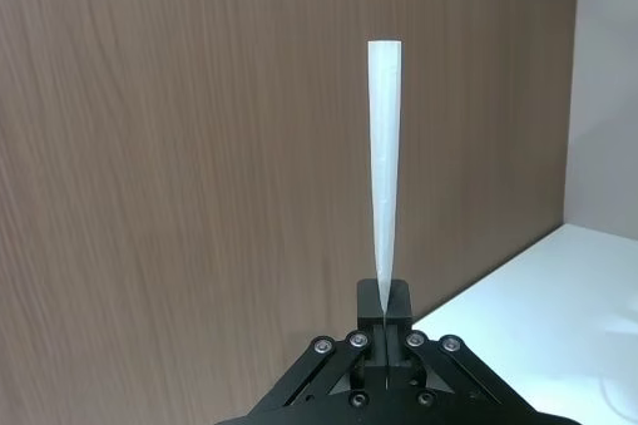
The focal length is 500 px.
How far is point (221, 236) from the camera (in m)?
0.388
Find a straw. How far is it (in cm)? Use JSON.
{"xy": [385, 184], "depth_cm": 15.4}
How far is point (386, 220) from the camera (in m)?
0.157
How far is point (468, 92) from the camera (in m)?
0.582
